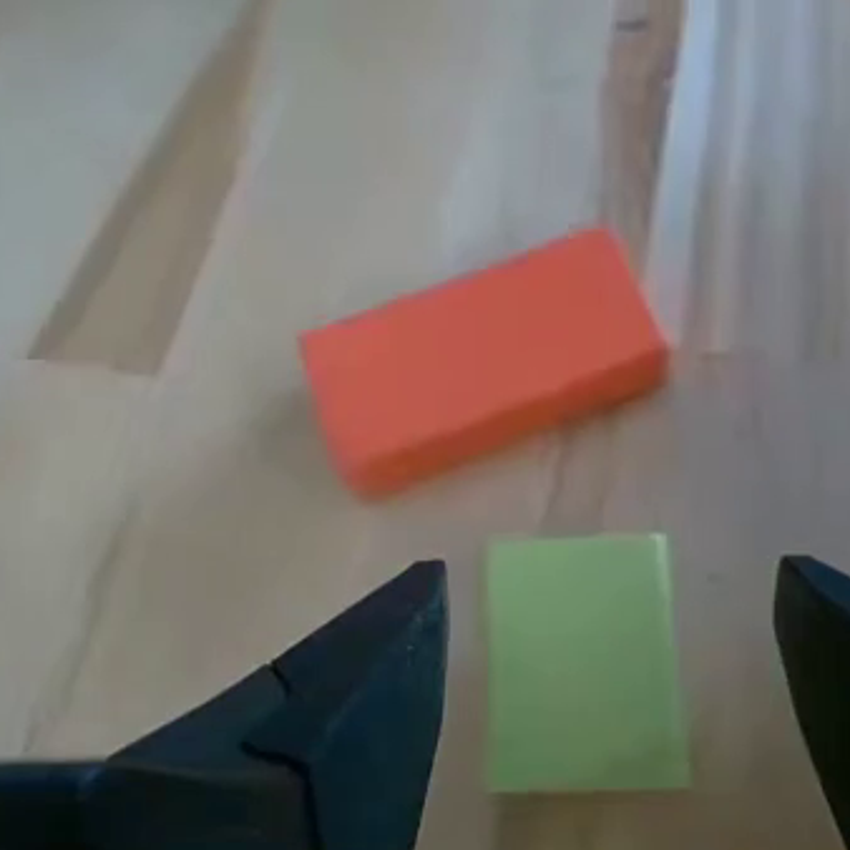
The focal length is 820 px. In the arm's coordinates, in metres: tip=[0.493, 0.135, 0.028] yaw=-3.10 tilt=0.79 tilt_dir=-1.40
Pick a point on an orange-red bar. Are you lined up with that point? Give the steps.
Orange-red bar: at (486, 360)
Spot straight below the gripper: (625, 614)
Offset right in the image ≈ -0.022 m
Offset up in the image ≈ 0.045 m
Image right, in the arm's axes = (cos(yaw), sin(yaw)) = (cos(-3.10), sin(-3.10)) = (-0.999, -0.042)
Image up, in the arm's axes = (-sin(yaw), cos(yaw)) = (0.042, -0.999)
Move = offset right × image right + offset up × image up = -0.022 × (-0.999, -0.042) + 0.045 × (0.042, -0.999) = (0.024, -0.044) m
New position = tip + move = (0.493, 0.135) + (0.024, -0.044) = (0.517, 0.091) m
Length of the move = √(0.024² + (-0.044)²) = 0.050 m
Lined up (within 0.02 m)? 0.050 ≥ 0.02, so no
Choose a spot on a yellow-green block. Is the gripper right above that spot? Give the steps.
Yellow-green block: at (587, 662)
Spot straight below the gripper: (625, 614)
Offset right in the image ≈ -0.005 m
Offset up in the image ≈ -0.007 m
Image right, in the arm's axes = (cos(yaw), sin(yaw)) = (cos(-3.10), sin(-3.10)) = (-0.999, -0.042)
Image up, in the arm's axes = (-sin(yaw), cos(yaw)) = (0.042, -0.999)
Move = offset right × image right + offset up × image up = -0.005 × (-0.999, -0.042) + (-0.007) × (0.042, -0.999) = (0.005, 0.007) m
New position = tip + move = (0.493, 0.135) + (0.005, 0.007) = (0.498, 0.142) m
Length of the move = √(0.005² + 0.007²) = 0.009 m
Lined up (within 0.02 m)? 0.009 < 0.02, so yes
